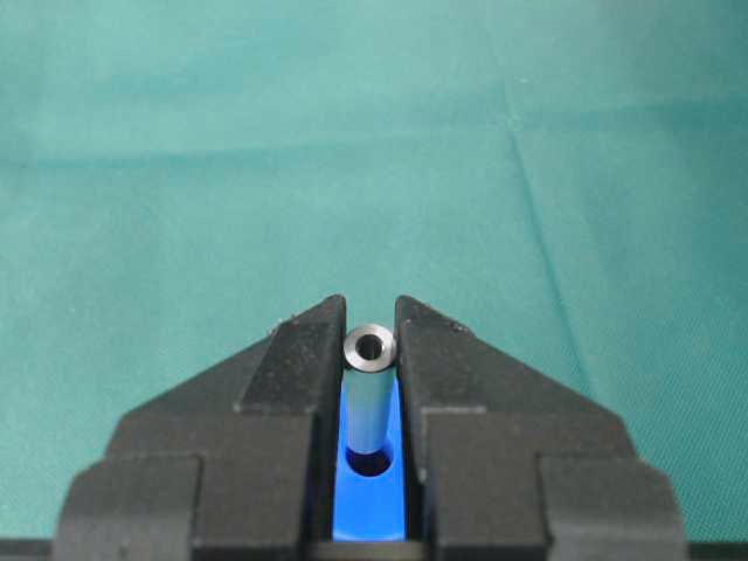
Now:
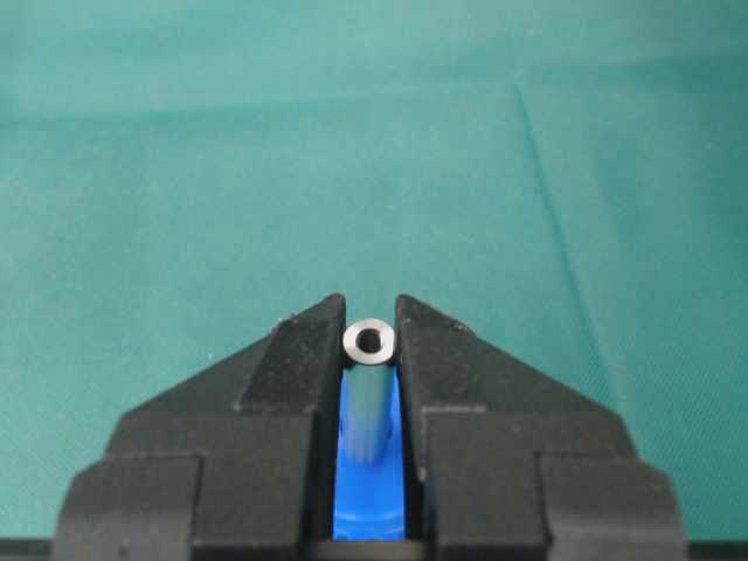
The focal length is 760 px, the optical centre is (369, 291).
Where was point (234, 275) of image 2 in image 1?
[243, 308]
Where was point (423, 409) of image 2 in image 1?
on the gripper
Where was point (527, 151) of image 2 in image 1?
[521, 192]
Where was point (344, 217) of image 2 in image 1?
[347, 255]
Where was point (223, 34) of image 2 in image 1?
[234, 81]
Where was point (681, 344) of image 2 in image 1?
[667, 375]
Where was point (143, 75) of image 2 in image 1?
[158, 119]
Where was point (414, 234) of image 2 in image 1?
[414, 270]
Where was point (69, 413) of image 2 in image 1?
[87, 439]
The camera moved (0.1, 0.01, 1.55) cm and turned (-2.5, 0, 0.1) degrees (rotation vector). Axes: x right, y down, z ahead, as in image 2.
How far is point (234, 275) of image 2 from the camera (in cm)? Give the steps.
Match in image 1: (243, 308)
Lens distortion: small
With the camera's turn undone = (243, 308) rotated by (2.5, 0, -0.1) degrees = (243, 275)
Parallax in x = 243 - 234 = 9 px, too small to triangulate
Depth by eye ~ 27.6 cm
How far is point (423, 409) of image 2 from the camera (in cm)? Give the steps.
Match in image 1: it moves with the camera, so can't triangulate
Depth by eye ~ 10.1 cm
